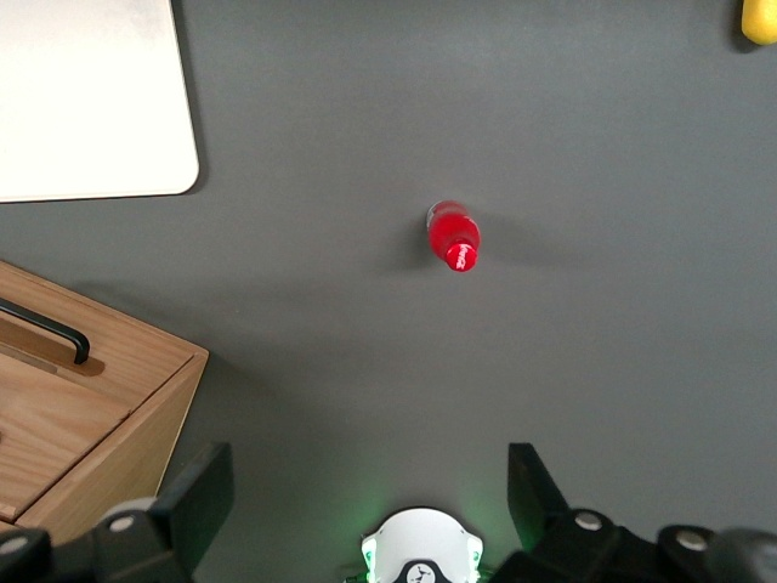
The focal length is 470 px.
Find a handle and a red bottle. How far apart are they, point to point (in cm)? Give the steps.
Handle: at (26, 315), depth ≈ 50.0 cm
Red bottle: at (454, 233), depth ≈ 43.7 cm
Gap across the image ≈ 46.1 cm
Depth gap = 50.0 − 43.7 = 6.3 cm
Distance = √(gap across the image² + depth gap²) = √(46.1² + 6.3²) = 46.5 cm
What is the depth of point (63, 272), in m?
0.625
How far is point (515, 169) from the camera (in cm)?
56.8
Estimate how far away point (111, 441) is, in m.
0.441
